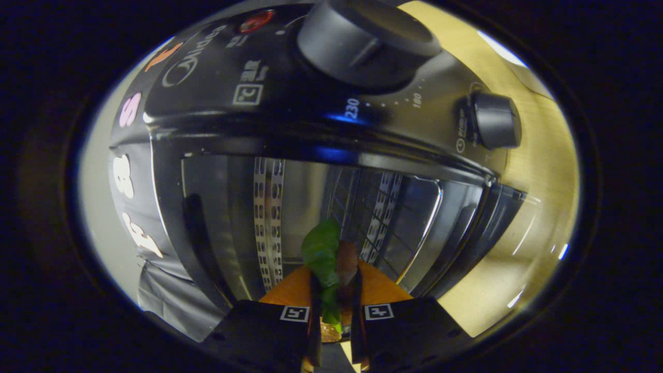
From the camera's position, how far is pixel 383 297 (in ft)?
0.256

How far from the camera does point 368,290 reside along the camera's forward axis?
0.086 meters

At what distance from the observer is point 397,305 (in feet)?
0.207
